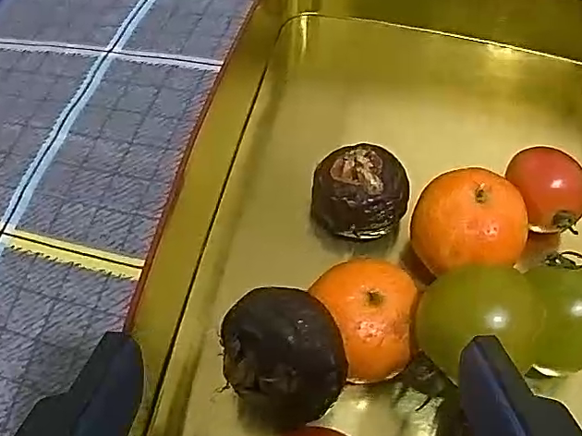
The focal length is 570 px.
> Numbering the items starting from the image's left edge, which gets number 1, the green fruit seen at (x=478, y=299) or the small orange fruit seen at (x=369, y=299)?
the small orange fruit
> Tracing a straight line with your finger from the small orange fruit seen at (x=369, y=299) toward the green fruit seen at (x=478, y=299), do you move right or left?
right
